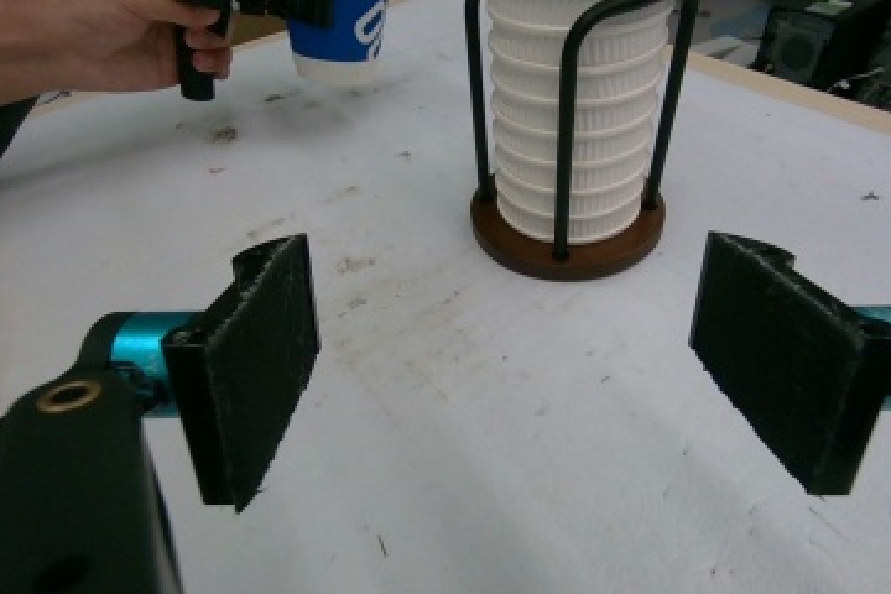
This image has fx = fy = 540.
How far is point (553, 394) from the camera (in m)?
0.226
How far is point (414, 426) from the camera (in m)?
0.221
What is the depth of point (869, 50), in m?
1.353
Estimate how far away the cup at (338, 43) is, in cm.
36.4
